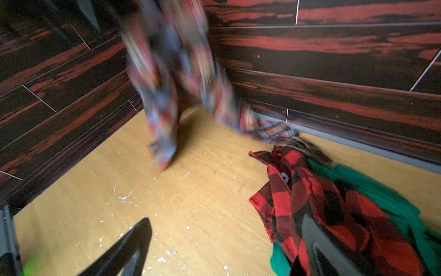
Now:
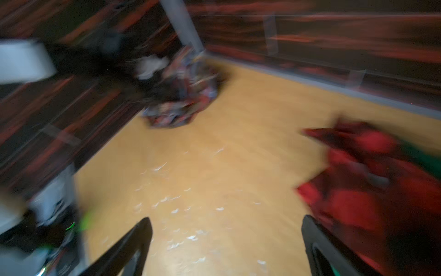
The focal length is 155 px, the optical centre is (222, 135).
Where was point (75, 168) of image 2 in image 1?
[16, 209]
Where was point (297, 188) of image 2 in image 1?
[250, 199]
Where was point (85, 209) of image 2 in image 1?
[29, 254]
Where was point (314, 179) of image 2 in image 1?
[261, 190]
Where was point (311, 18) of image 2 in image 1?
[253, 72]
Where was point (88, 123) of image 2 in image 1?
[41, 155]
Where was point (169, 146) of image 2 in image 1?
[137, 174]
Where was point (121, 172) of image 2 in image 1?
[80, 205]
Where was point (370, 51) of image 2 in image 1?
[291, 97]
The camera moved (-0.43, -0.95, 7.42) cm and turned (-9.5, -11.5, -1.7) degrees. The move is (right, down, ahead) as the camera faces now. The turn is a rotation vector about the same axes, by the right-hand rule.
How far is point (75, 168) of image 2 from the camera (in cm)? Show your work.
Match in image 1: (16, 209)
Lens distortion: small, but non-square pixels can throw off triangulation
Estimated depth ~ 62.6 cm
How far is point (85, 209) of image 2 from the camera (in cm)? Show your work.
Match in image 1: (29, 254)
Lens distortion: small, but non-square pixels can throw off triangulation
Estimated depth ~ 48.3 cm
